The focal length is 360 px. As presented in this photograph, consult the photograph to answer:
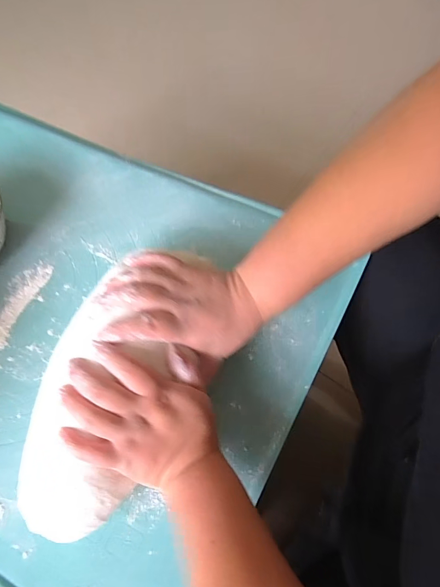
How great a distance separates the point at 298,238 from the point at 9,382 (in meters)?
0.317

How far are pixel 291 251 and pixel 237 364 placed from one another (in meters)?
0.130

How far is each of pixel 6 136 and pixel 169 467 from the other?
1.589ft

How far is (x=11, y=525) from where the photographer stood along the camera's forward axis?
283 mm

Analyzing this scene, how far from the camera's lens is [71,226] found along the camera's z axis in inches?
17.68

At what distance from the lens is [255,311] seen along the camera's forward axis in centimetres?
31.5

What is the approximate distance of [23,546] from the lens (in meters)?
0.275

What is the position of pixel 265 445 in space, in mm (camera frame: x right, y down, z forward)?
(43, 150, 334)

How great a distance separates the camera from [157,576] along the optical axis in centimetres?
27.8

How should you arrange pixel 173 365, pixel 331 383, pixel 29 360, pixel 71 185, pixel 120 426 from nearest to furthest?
pixel 120 426 < pixel 173 365 < pixel 29 360 < pixel 71 185 < pixel 331 383

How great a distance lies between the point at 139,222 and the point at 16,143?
0.207m

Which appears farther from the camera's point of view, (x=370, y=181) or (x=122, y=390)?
(x=370, y=181)

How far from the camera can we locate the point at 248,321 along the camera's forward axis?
314mm

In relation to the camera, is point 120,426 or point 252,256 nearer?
point 120,426

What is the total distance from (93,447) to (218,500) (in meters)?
0.100

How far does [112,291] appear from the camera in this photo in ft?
0.996

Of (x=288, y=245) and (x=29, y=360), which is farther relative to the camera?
(x=29, y=360)

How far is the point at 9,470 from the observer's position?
1.010 feet

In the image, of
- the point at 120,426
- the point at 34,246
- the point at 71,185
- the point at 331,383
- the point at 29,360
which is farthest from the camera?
the point at 331,383

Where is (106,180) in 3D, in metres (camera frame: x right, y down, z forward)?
(-0.149, -0.138, 0.485)

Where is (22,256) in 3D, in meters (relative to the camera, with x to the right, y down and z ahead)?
(-0.239, -0.040, 0.426)

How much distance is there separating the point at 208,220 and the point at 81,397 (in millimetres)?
278

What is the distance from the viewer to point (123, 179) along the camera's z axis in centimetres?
48.8
